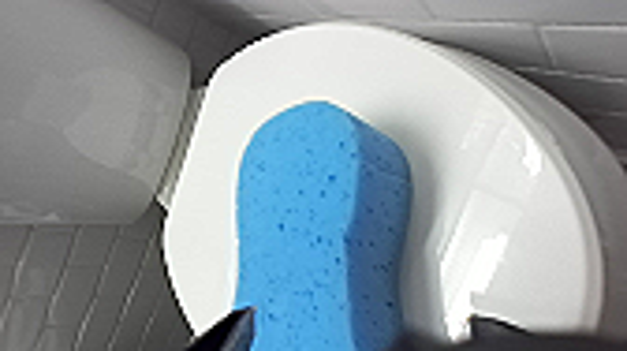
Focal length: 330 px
### What's the distance to the lid seen at (468, 188) from the camera position? Reply in plain English.
I'd estimate 193 millimeters.

### Please report the distance between the lens and the point at (162, 281). Reply in plain English.
The depth is 872 millimeters.

### What depth does the camera see the sponge seen at (322, 233) at? Reply in plain English.
I'd say 183 millimeters.

### How far are the lid seen at (468, 188) and the point at (602, 39) from each other? Reply in plain English.
~152 millimeters

### Which is farther out, the point at (602, 39) or the point at (203, 76)? Reply in plain English.
The point at (203, 76), it's more distant.

### From where this photo was taken, how far away is the point at (606, 57)? Reply in plain English.
Estimated at 239 millimeters.

